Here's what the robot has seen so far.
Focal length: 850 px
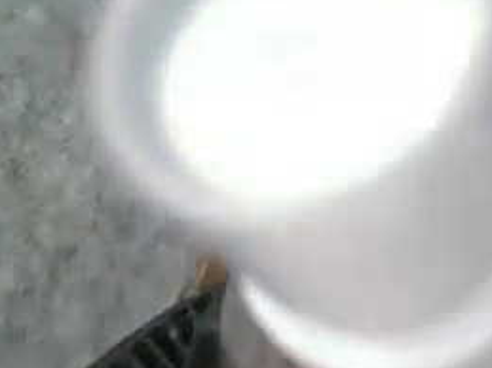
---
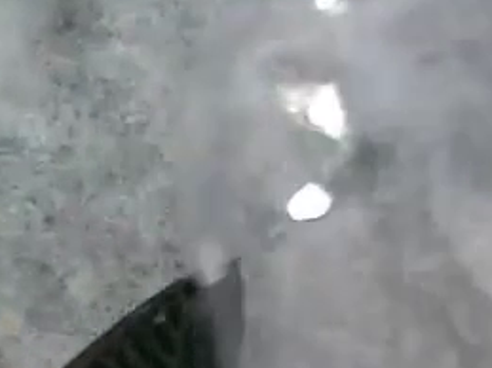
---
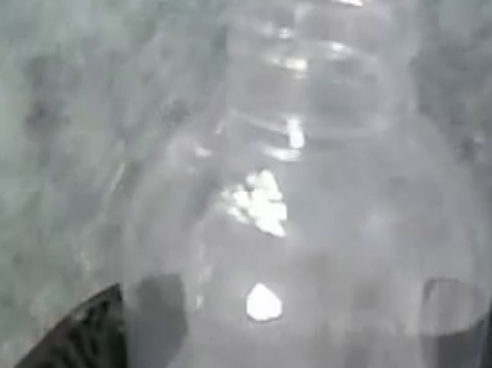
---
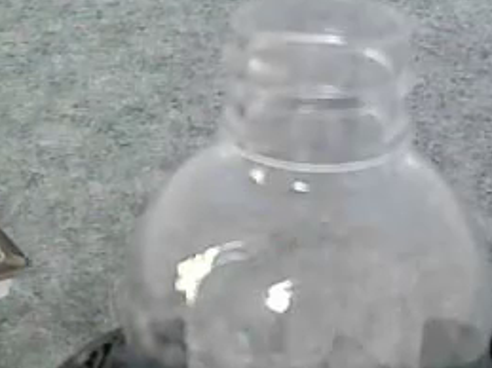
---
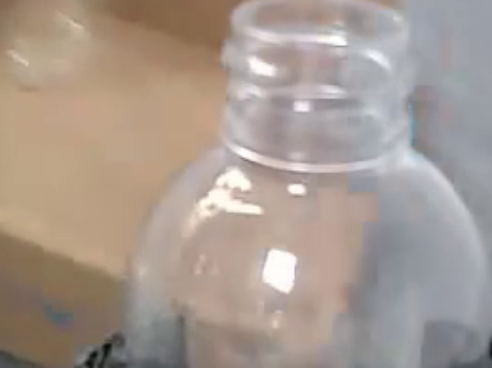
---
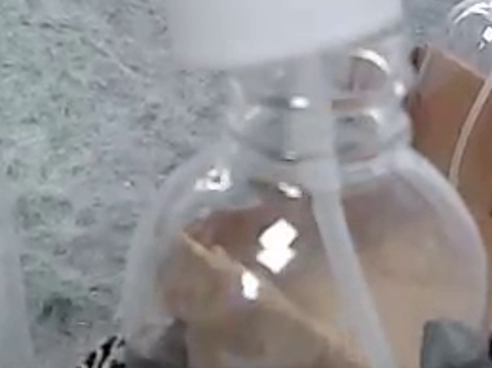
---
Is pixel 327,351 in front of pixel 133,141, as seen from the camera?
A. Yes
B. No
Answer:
A
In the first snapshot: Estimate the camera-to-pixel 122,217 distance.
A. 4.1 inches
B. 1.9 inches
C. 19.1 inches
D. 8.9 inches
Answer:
D
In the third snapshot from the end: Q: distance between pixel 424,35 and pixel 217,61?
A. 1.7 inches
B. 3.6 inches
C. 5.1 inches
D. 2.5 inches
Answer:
B
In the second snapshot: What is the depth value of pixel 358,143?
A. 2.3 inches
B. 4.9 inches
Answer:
B
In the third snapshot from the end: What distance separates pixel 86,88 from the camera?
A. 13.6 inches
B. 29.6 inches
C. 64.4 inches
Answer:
A
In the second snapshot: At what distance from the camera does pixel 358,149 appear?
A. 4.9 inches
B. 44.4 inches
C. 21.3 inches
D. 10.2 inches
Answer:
A
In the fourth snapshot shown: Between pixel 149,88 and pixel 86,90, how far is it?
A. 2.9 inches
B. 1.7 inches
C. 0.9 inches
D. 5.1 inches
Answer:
C
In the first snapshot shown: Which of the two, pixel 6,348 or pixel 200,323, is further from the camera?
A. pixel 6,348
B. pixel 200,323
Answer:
A
